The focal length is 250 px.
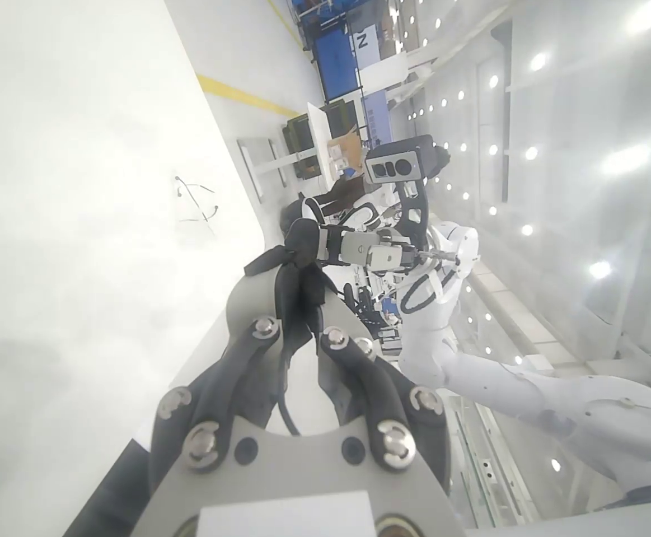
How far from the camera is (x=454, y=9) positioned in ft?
20.270

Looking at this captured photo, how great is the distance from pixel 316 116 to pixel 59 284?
1.974 m

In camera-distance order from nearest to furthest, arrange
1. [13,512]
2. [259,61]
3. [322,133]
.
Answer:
[13,512] → [322,133] → [259,61]

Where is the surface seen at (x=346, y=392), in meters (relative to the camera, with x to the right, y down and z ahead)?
(0.006, 0.041, 0.083)

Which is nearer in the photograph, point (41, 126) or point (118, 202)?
point (41, 126)

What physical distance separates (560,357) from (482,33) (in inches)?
286.22

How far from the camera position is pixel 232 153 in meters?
1.728

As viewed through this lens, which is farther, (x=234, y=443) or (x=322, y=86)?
(x=322, y=86)

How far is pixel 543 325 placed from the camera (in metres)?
6.130

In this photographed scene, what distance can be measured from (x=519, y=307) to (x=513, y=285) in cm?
66.1

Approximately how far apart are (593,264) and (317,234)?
6.895m

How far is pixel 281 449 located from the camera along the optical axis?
0.201ft

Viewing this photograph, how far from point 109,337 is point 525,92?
7.667 metres

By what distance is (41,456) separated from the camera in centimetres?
15.8

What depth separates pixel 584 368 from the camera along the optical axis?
555.1cm

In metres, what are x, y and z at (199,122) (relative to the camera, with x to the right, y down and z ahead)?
(-0.221, -0.252, 0.419)

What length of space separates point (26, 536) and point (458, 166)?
8.458 meters

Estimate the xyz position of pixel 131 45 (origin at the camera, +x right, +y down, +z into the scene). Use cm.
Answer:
(-25.3, -28.8, 30.8)

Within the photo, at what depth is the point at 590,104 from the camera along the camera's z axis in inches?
183.29

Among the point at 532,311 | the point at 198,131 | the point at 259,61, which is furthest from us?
the point at 532,311

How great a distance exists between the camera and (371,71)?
6.337 metres

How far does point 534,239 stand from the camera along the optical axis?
234.50 inches

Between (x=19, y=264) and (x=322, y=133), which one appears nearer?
(x=19, y=264)
